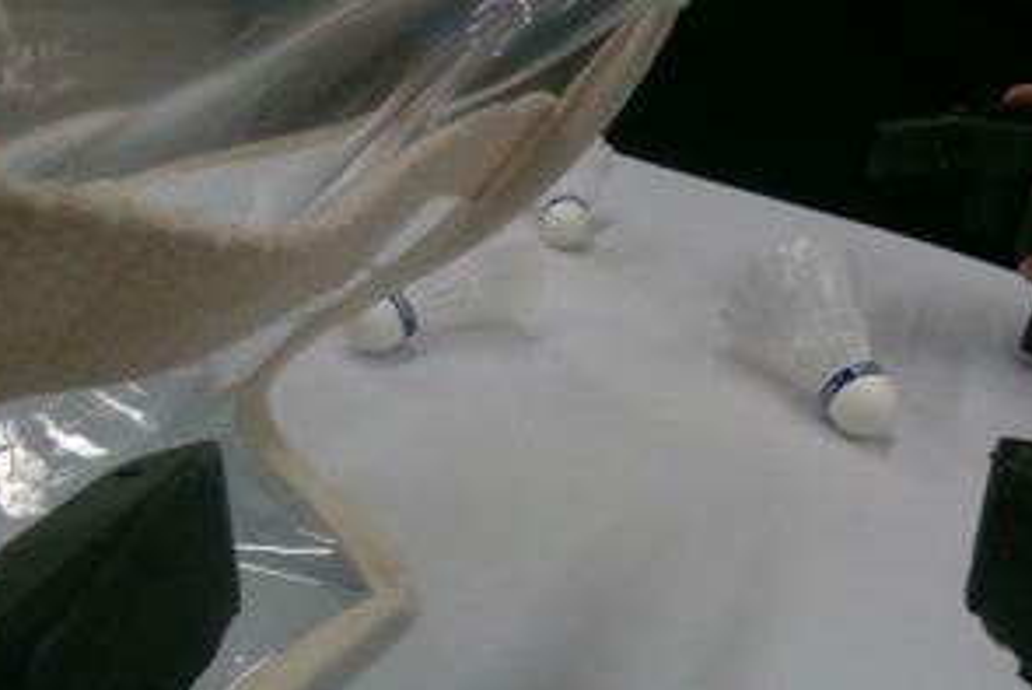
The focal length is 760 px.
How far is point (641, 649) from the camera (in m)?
0.189
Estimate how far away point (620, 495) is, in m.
0.242
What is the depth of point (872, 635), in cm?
20.7
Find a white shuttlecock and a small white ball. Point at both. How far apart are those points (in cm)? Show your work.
White shuttlecock: pixel (788, 313), depth: about 30.8 cm
Small white ball: pixel (865, 404), depth: about 28.6 cm
Gap in the image plane: about 4.3 cm
Depth gap = 30.8 - 28.6 = 2.2 cm
Total distance = sqrt(gap in the image plane^2 + depth gap^2) = sqrt(4.3^2 + 2.2^2) = 4.8 cm
